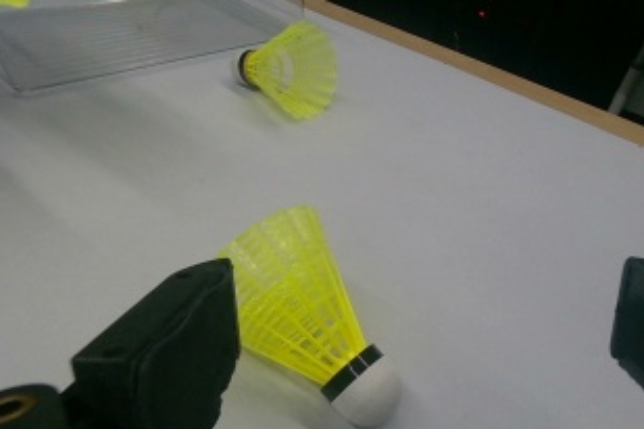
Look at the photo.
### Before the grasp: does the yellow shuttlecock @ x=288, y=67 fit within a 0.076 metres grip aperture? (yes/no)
Yes.

